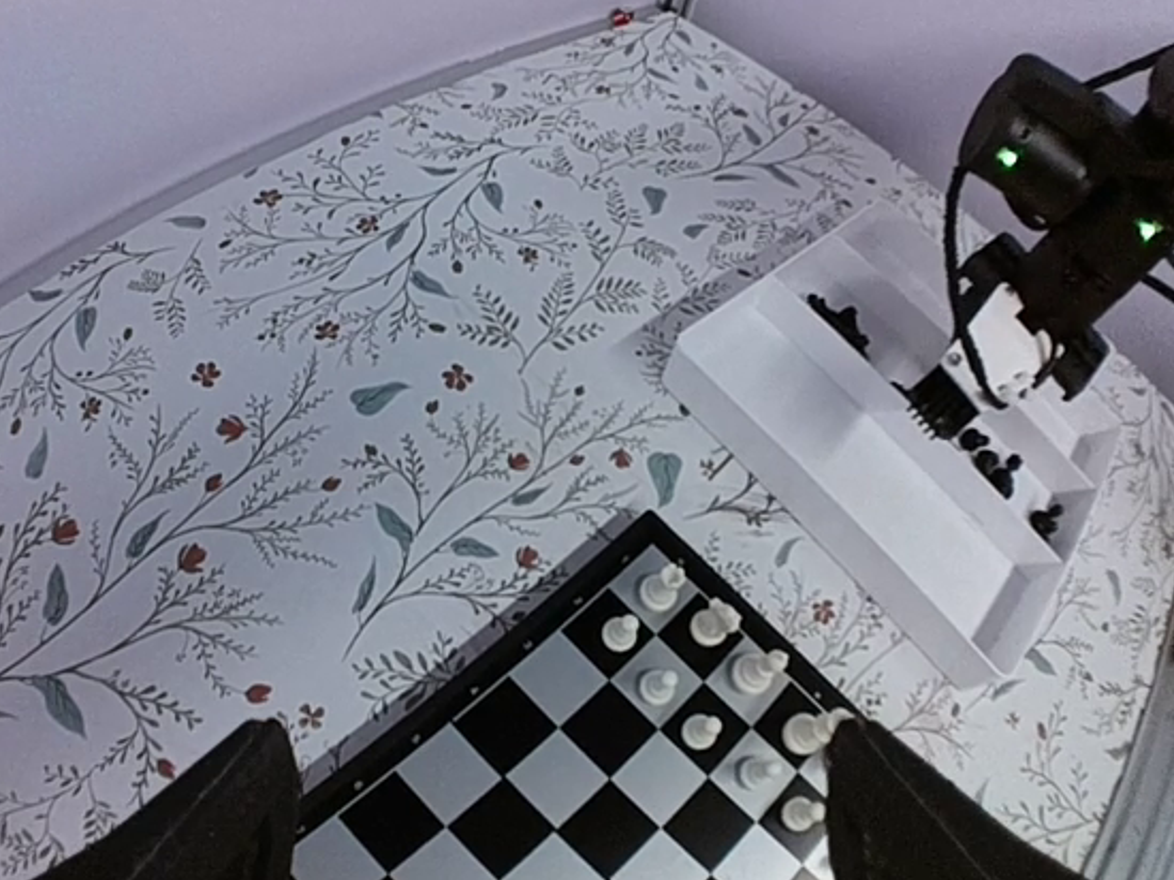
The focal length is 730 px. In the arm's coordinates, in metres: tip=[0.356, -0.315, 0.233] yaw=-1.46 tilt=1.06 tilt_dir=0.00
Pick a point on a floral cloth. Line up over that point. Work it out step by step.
Floral cloth: at (225, 481)
Where the gripper would land: (466, 812)
Error right in the picture ≈ -0.129 m
Error up in the picture ≈ 0.149 m
Picture right, in the arm's axes = (cos(yaw), sin(yaw)) = (cos(-1.46), sin(-1.46)) = (0.111, -0.994)
Picture up, in the arm's axes = (-sin(yaw), cos(yaw)) = (0.994, 0.111)
Move = error right × picture right + error up × picture up = -0.129 × (0.111, -0.994) + 0.149 × (0.994, 0.111) = (0.134, 0.145) m
New position = tip + move = (0.356, -0.315) + (0.134, 0.145) = (0.490, -0.170) m
Length of the move = √(0.134² + 0.145²) = 0.197 m
Lined up already (within 0.02 m)? 0.197 ≥ 0.02, so no
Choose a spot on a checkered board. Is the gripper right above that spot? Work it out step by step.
Checkered board: at (536, 791)
Where the gripper would land: (466, 812)
Error right in the picture ≈ 0.029 m
Error up in the picture ≈ 0.010 m
Picture right, in the arm's axes = (cos(yaw), sin(yaw)) = (cos(-1.46), sin(-1.46)) = (0.111, -0.994)
Picture up, in the arm's axes = (-sin(yaw), cos(yaw)) = (0.994, 0.111)
Move = error right × picture right + error up × picture up = 0.029 × (0.111, -0.994) + 0.010 × (0.994, 0.111) = (0.013, -0.028) m
New position = tip + move = (0.356, -0.315) + (0.013, -0.028) = (0.369, -0.343) m
Length of the move = √(0.013² + (-0.028)²) = 0.031 m
Lined up (within 0.02 m)? 0.031 ≥ 0.02, so no
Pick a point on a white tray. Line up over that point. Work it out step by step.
White tray: at (897, 503)
Where the gripper would land: (466, 812)
Error right in the picture ≈ 0.248 m
Error up in the picture ≈ 0.165 m
Picture right, in the arm's axes = (cos(yaw), sin(yaw)) = (cos(-1.46), sin(-1.46)) = (0.111, -0.994)
Picture up, in the arm's axes = (-sin(yaw), cos(yaw)) = (0.994, 0.111)
Move = error right × picture right + error up × picture up = 0.248 × (0.111, -0.994) + 0.165 × (0.994, 0.111) = (0.192, -0.228) m
New position = tip + move = (0.356, -0.315) + (0.192, -0.228) = (0.548, -0.543) m
Length of the move = √(0.192² + (-0.228)²) = 0.298 m
Lined up already (within 0.02 m)? 0.298 ≥ 0.02, so no
